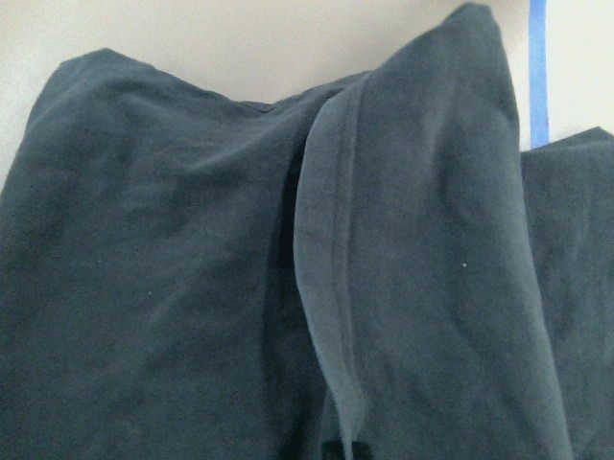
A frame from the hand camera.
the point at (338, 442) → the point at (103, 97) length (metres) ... 0.186
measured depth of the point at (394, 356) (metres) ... 0.165
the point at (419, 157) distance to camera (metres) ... 0.168
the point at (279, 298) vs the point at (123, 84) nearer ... point at (279, 298)
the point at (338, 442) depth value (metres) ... 0.160
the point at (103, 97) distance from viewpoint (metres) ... 0.214
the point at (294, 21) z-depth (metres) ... 0.267
